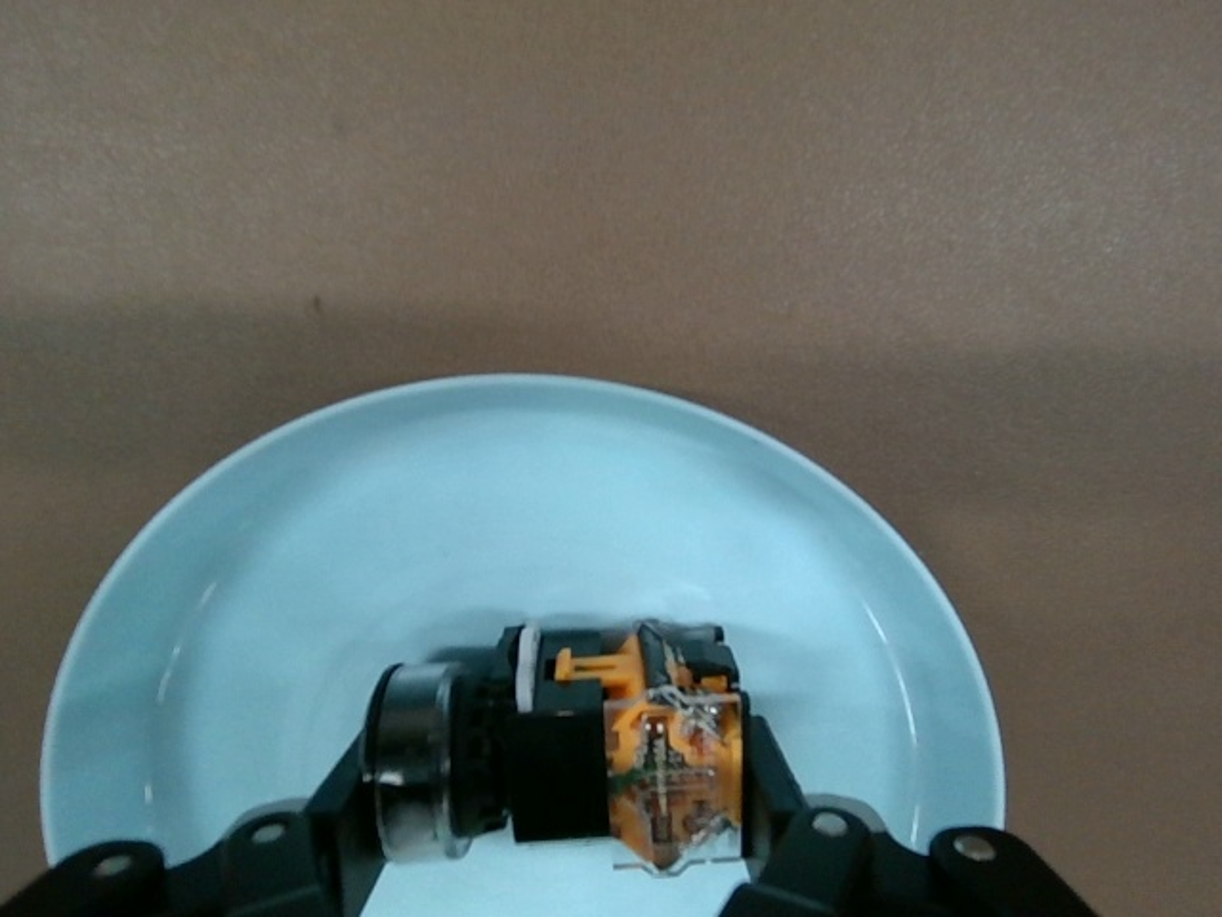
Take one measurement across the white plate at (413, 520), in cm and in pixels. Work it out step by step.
Physical span ≈ 16.0 cm
Opposite edges: (81, 623), (949, 606)
Span in the image = √((949 - 81)² + (623 - 606)²) = 868 px
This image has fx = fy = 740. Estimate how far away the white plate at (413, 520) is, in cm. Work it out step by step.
Distance from the camera = focal length · physical span / span in the image = 740 · 16.0 / 868 = 13.6 cm
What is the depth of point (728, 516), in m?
0.15
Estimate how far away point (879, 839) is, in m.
0.12
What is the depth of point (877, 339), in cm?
14.5
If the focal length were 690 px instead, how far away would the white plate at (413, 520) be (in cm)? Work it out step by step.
Distance from the camera = focal length · physical span / span in the image = 690 · 16.0 / 868 = 12.7 cm
